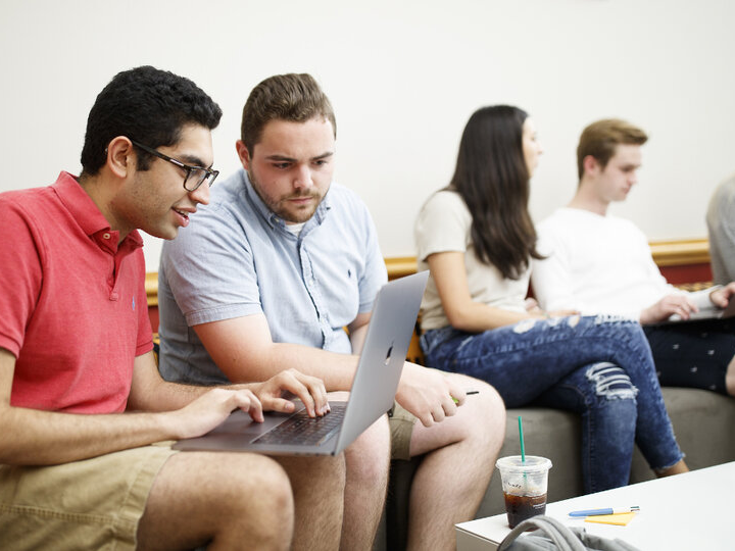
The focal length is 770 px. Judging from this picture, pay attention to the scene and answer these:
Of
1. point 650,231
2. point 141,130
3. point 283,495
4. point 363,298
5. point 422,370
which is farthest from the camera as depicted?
point 650,231

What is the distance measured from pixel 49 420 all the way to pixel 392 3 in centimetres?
209

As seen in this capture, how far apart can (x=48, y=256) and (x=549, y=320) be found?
1.31 meters

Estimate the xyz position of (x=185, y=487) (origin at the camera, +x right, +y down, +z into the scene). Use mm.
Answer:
(-246, 286, 1023)

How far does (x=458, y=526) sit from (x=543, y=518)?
24 cm

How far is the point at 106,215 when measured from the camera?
1248 mm

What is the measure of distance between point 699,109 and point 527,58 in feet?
3.48

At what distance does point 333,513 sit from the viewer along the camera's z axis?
1.26 meters

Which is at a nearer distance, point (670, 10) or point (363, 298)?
point (363, 298)

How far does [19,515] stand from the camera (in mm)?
1051

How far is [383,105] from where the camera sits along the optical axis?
268 cm

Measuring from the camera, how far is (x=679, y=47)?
3534 mm

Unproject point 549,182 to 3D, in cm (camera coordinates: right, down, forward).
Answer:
(73, -37, 312)

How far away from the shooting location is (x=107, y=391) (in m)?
1.24

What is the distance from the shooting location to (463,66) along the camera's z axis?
9.44ft

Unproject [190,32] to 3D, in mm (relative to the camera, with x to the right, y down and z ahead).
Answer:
(-531, -730, 2275)

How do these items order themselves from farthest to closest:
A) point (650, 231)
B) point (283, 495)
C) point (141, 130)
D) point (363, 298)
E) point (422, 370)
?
1. point (650, 231)
2. point (363, 298)
3. point (422, 370)
4. point (141, 130)
5. point (283, 495)

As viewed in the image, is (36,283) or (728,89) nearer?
(36,283)

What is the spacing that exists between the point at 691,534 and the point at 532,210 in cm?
202

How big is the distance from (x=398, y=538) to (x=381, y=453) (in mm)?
367

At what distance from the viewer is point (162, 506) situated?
102cm

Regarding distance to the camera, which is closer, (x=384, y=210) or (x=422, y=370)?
(x=422, y=370)

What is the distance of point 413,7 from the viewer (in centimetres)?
275
